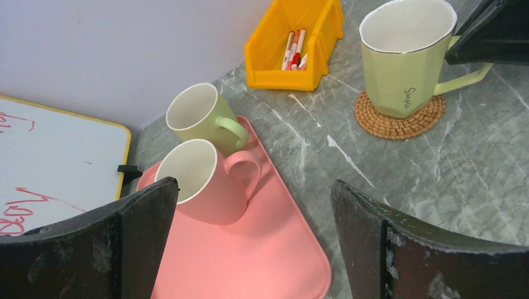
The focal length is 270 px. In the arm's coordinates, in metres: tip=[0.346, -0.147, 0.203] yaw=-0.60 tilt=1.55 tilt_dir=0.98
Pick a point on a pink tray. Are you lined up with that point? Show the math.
Pink tray: pixel (256, 258)
Going straight down, the gripper lands at: (323, 265)
Error right in the image ≈ -0.079 m
Error up in the image ≈ 0.016 m
Image right, in the arm's axes = (cos(yaw), sin(yaw)) = (cos(-0.60), sin(-0.60)) = (0.825, -0.565)
Image up, in the arm's axes = (-sin(yaw), cos(yaw)) = (0.565, 0.825)
Move = error right * image right + error up * image up = -0.079 * (0.825, -0.565) + 0.016 * (0.565, 0.825) = (-0.056, 0.058) m
Goal = tip + move = (0.346, -0.147) + (-0.056, 0.058) = (0.290, -0.089) m
Distance to move = sqrt((-0.056)^2 + 0.058^2) = 0.081 m
Lined up (within 0.02 m)? 0.081 >= 0.02, so no
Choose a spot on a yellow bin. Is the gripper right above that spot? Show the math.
Yellow bin: pixel (324, 18)
Going straight down, the gripper lands at: (323, 265)
Error right in the image ≈ 0.062 m
Error up in the image ≈ 0.317 m
Image right, in the arm's axes = (cos(yaw), sin(yaw)) = (cos(-0.60), sin(-0.60)) = (0.825, -0.565)
Image up, in the arm's axes = (-sin(yaw), cos(yaw)) = (0.565, 0.825)
Move = error right * image right + error up * image up = 0.062 * (0.825, -0.565) + 0.317 * (0.565, 0.825) = (0.230, 0.226) m
Goal = tip + move = (0.346, -0.147) + (0.230, 0.226) = (0.576, 0.079) m
Distance to move = sqrt(0.230^2 + 0.226^2) = 0.322 m
Lined up (within 0.02 m)? 0.322 >= 0.02, so no
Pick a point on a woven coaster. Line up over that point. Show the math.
Woven coaster: pixel (390, 128)
Going straight down, the gripper lands at: (323, 265)
Error right in the image ≈ 0.106 m
Error up in the image ≈ 0.154 m
Image right, in the arm's axes = (cos(yaw), sin(yaw)) = (cos(-0.60), sin(-0.60)) = (0.825, -0.565)
Image up, in the arm's axes = (-sin(yaw), cos(yaw)) = (0.565, 0.825)
Move = error right * image right + error up * image up = 0.106 * (0.825, -0.565) + 0.154 * (0.565, 0.825) = (0.174, 0.067) m
Goal = tip + move = (0.346, -0.147) + (0.174, 0.067) = (0.520, -0.080) m
Distance to move = sqrt(0.174^2 + 0.067^2) = 0.186 m
Lined up before moving (within 0.02 m)? 0.186 >= 0.02, so no
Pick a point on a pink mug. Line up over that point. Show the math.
Pink mug: pixel (214, 195)
Going straight down, the gripper lands at: (323, 265)
Error right in the image ≈ -0.092 m
Error up in the image ≈ 0.060 m
Image right, in the arm's axes = (cos(yaw), sin(yaw)) = (cos(-0.60), sin(-0.60)) = (0.825, -0.565)
Image up, in the arm's axes = (-sin(yaw), cos(yaw)) = (0.565, 0.825)
Move = error right * image right + error up * image up = -0.092 * (0.825, -0.565) + 0.060 * (0.565, 0.825) = (-0.042, 0.101) m
Goal = tip + move = (0.346, -0.147) + (-0.042, 0.101) = (0.304, -0.046) m
Distance to move = sqrt((-0.042)^2 + 0.101^2) = 0.109 m
Lined up before moving (within 0.02 m)? 0.109 >= 0.02, so no
